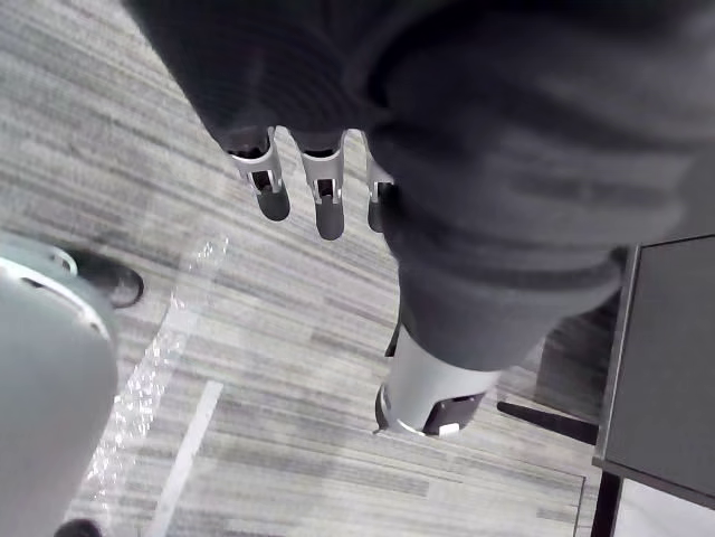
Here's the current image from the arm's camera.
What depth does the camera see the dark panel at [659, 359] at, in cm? approximately 48.3 cm
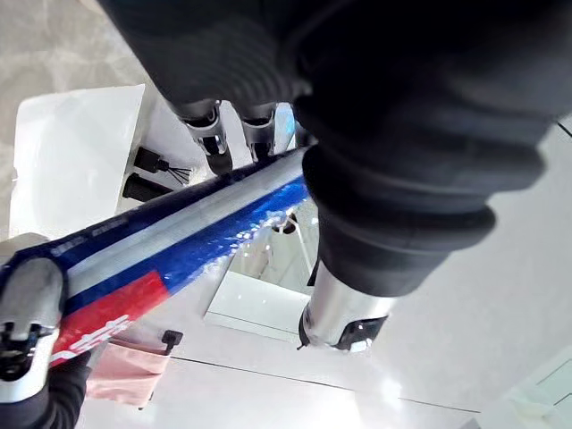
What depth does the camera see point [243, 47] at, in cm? approximately 5.8 cm
